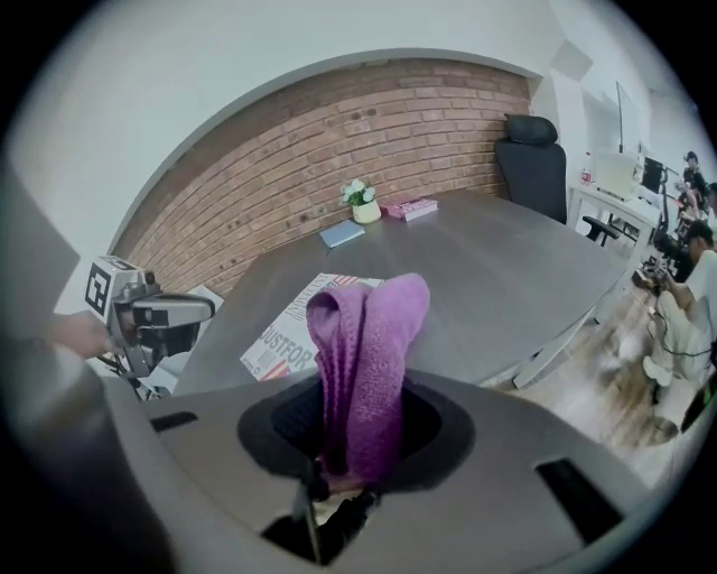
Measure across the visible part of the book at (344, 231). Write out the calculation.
True size ≈ 15.4 cm
Edges: (323, 241), (358, 225)
Size in pixels = sqrt((358 - 323)^2 + (241 - 225)^2) = 38 px
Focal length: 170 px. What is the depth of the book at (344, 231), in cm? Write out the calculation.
Distance from the camera = focal length * true size / size in pixels = 170 * 15.4 / 38 = 68.9 cm
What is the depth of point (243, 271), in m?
0.915
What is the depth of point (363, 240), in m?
0.568
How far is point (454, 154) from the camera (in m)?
0.658
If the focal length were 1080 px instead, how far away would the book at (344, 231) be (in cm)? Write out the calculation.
Distance from the camera = focal length * true size / size in pixels = 1080 * 15.4 / 38 = 437.7 cm
